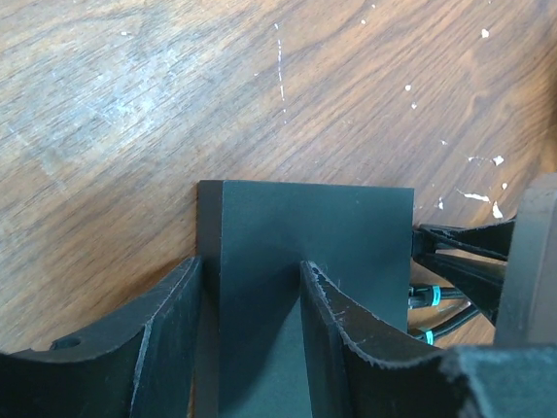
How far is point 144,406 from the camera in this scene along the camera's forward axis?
0.070 m

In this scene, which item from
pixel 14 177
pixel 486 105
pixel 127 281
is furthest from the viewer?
pixel 486 105

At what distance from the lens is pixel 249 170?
167 millimetres

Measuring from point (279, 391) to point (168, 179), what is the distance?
9.6 centimetres

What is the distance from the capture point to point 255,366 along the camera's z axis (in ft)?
0.480

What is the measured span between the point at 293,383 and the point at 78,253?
0.323 ft

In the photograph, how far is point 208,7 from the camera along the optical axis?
0.153 meters

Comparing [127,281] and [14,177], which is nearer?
[14,177]

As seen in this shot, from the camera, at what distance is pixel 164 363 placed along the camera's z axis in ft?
0.274

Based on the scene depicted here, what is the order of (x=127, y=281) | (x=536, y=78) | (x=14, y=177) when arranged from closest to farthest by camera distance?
(x=14, y=177), (x=127, y=281), (x=536, y=78)

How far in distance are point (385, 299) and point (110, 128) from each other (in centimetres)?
14.0

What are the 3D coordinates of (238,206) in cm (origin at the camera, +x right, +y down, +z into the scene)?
(-1.4, -0.1, 13.8)

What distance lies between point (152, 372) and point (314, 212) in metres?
0.096

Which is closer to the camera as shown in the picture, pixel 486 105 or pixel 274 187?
pixel 274 187

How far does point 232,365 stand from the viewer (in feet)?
0.464

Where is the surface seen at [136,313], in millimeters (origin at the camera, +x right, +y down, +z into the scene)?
(-34, 25, 91)

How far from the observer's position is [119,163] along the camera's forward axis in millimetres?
140

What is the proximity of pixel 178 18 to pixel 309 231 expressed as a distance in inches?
3.91

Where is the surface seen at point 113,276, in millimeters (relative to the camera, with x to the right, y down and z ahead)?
(-62, 25, 142)

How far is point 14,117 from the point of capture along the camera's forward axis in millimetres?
123

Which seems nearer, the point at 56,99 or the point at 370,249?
the point at 56,99

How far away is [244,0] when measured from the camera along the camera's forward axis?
0.160 metres

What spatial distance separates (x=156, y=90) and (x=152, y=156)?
2.6 centimetres
